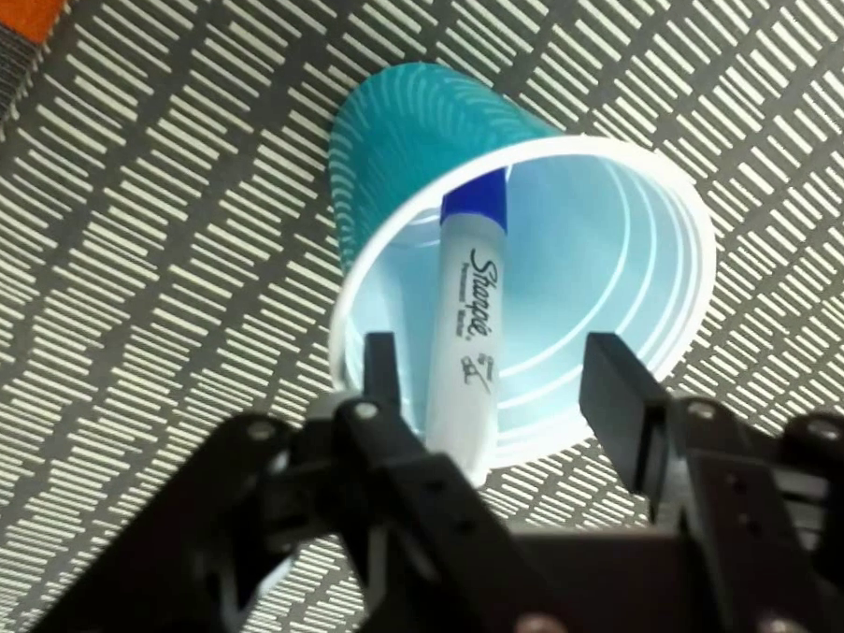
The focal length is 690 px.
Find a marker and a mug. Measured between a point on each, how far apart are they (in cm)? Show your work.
Marker: pixel (469, 315), depth ~ 19.0 cm
Mug: pixel (415, 127), depth ~ 18.4 cm
Difference in the image plane ~ 5.3 cm
Depth difference = 19.0 - 18.4 = 0.6 cm
Straight-line distance = sqrt(difference in the image plane**2 + depth difference**2) = sqrt(5.3**2 + 0.6**2) = 5.3 cm
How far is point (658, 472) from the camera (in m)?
0.130
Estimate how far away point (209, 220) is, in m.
0.263
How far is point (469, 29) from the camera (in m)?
0.241
